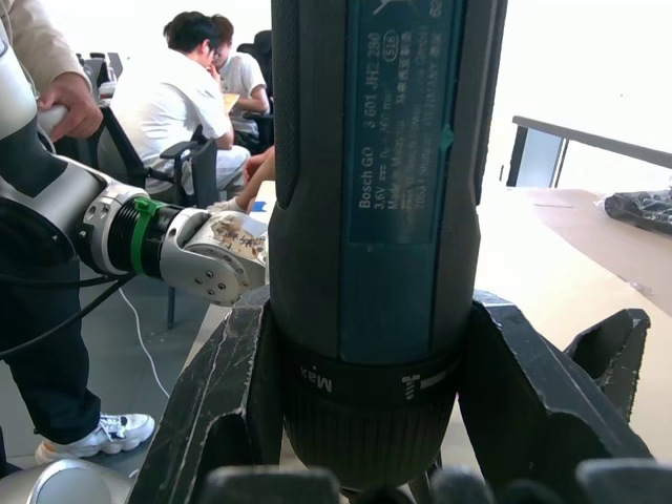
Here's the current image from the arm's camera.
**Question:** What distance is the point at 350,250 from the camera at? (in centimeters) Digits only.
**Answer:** 6.3

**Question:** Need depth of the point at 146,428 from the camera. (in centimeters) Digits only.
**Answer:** 104.3

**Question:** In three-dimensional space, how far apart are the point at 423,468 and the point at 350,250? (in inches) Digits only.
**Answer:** 2.0

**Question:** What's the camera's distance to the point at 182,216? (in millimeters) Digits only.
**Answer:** 279

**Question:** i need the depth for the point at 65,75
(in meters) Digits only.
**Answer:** 0.687

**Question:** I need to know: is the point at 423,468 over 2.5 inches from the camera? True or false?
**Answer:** true

